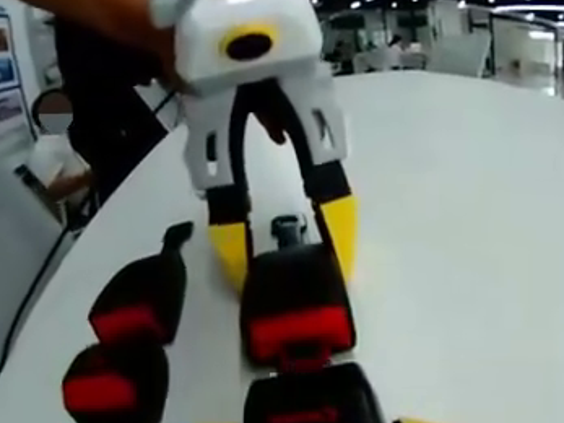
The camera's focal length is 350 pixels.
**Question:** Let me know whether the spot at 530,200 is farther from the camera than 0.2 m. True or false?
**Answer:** true

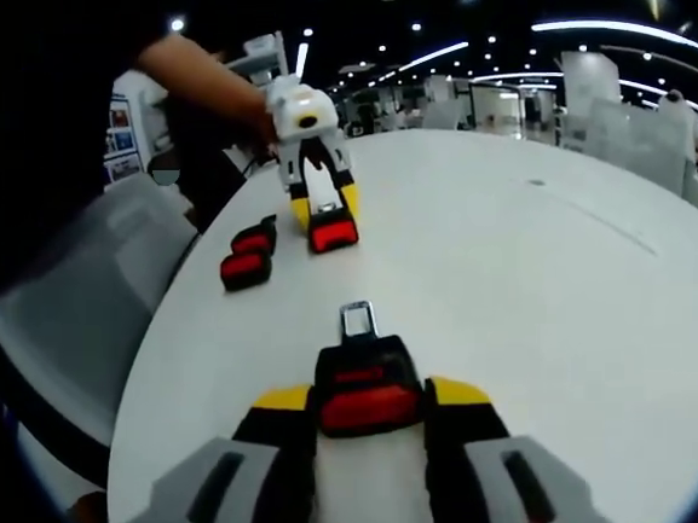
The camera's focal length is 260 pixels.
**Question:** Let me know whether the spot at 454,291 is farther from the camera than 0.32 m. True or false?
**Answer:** false

